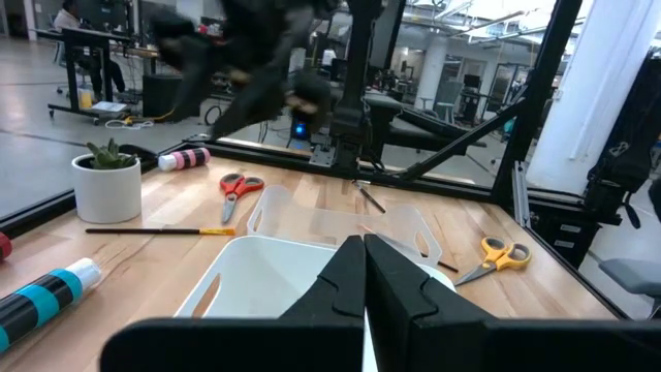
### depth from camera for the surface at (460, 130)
112.1cm

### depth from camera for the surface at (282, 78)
31.4cm

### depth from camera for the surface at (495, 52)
392.1cm

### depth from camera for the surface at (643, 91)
301.6cm

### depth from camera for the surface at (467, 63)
402.7cm

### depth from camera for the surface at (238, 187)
59.7cm

